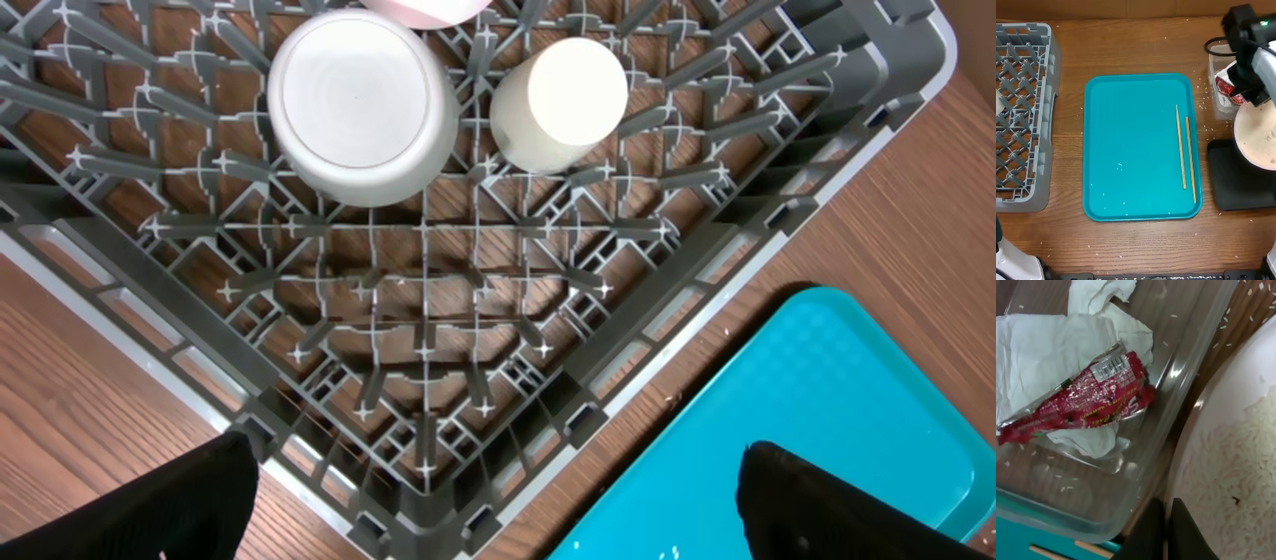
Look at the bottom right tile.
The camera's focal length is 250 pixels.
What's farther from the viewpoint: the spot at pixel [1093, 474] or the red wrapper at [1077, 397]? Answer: the spot at pixel [1093, 474]
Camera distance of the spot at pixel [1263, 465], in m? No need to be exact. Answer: 0.10 metres
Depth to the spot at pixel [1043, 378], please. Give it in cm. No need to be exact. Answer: 23 centimetres
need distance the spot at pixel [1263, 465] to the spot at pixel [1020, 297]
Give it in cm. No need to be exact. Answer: 26 centimetres
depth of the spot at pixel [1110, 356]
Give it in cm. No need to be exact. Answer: 23 centimetres
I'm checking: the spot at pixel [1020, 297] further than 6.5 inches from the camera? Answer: yes
